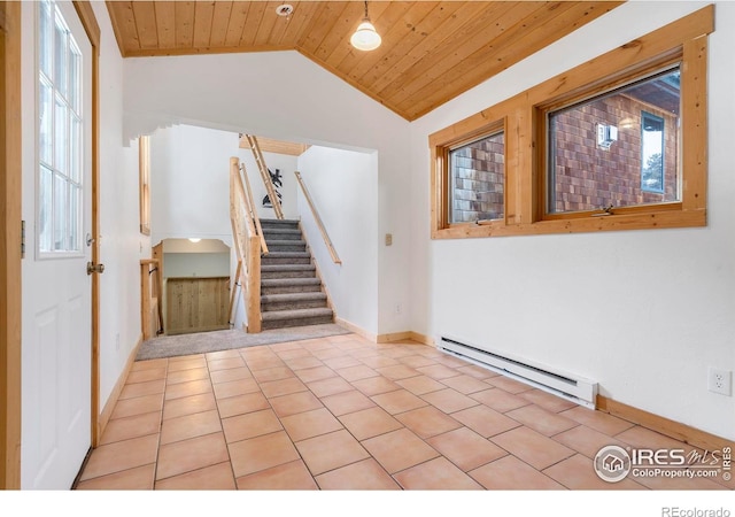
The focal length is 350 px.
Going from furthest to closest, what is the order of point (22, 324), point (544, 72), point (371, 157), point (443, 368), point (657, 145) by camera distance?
point (371, 157)
point (443, 368)
point (544, 72)
point (657, 145)
point (22, 324)

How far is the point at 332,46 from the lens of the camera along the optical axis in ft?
10.4

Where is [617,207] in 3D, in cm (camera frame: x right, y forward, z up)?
(154, 217, 32)

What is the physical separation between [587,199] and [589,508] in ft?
5.92

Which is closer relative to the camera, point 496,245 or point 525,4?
point 525,4

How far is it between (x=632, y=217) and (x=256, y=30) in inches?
120

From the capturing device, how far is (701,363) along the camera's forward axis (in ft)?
5.84

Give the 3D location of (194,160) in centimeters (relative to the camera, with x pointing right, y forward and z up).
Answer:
(-304, 618, 173)

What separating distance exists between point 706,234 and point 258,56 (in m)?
3.43

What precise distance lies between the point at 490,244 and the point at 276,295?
293 cm

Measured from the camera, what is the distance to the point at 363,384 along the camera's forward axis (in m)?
2.63

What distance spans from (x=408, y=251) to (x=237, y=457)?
2.67 meters

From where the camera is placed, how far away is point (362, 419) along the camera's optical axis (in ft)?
6.81

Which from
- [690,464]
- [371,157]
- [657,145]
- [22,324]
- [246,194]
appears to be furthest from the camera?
[246,194]

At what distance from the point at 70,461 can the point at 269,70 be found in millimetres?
3080

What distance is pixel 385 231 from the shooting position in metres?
3.77

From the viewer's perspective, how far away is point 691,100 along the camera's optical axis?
1796 mm

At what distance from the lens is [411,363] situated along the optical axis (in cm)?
309

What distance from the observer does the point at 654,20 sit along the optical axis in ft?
6.36

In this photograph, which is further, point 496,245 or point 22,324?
point 496,245

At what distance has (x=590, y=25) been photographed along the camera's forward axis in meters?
2.24

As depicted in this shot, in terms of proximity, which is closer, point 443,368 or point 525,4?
point 525,4

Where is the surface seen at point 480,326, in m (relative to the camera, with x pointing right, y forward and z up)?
(0.98, 3.05, -0.59)
